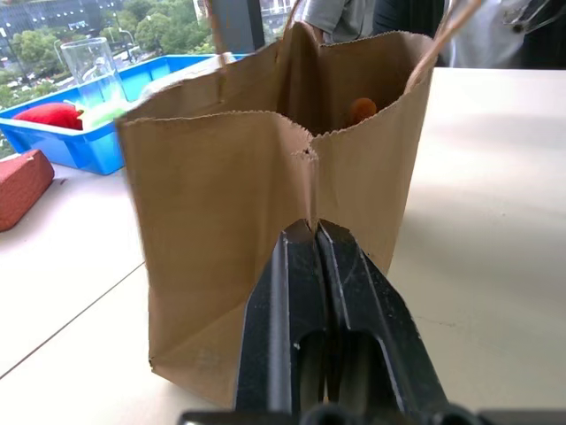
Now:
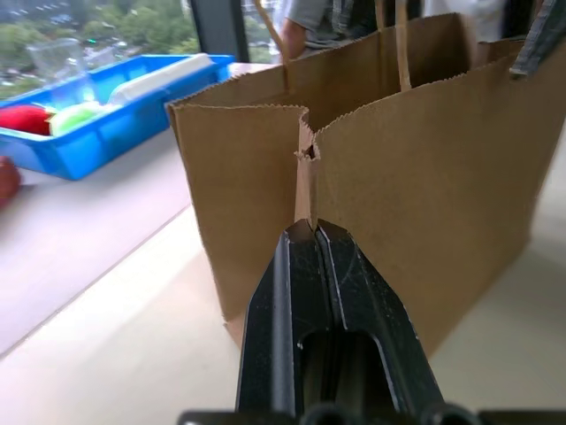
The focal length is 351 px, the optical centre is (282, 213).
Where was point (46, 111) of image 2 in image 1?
[76, 108]
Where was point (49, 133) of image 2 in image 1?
[81, 128]
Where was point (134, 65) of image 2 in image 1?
[158, 65]
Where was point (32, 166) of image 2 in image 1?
[62, 160]
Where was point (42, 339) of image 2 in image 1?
[87, 326]
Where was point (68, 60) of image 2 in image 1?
[97, 59]
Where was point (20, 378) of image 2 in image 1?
[69, 362]
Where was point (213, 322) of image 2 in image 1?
hidden
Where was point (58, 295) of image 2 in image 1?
[99, 283]
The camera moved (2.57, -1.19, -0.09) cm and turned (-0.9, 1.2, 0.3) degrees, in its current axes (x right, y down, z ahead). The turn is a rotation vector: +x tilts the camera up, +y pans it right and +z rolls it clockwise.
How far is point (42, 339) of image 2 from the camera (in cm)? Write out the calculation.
Same point in image 1: (87, 326)
Lens distortion: small
Without the rotation = (87, 326) rotated by (0.9, -1.2, -0.3) degrees = (79, 322)
Parallax in x = 79 - 42 = 37 px
Pixels from centre = 79 - 282 = -203 px
Depth = (focal length * move right - pixels from centre * move ahead) / parallax = (351 * 2.57 - (-203) * (-0.09)) / 37 = (902.07 - 18.27) / 37 = 883.8 / 37 = 23.9 cm
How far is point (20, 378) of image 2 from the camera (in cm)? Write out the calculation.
Same point in image 1: (69, 362)
Lens distortion: small
Without the rotation = (69, 362) rotated by (0.9, -1.2, -0.3) degrees = (61, 359)
Parallax in x = 61 - 20 = 41 px
Pixels from centre = 61 - 282 = -221 px
Depth = (focal length * move right - pixels from centre * move ahead) / parallax = (351 * 2.57 - (-221) * (-0.09)) / 41 = (902.07 - 19.89) / 41 = 882.18 / 41 = 21.5 cm
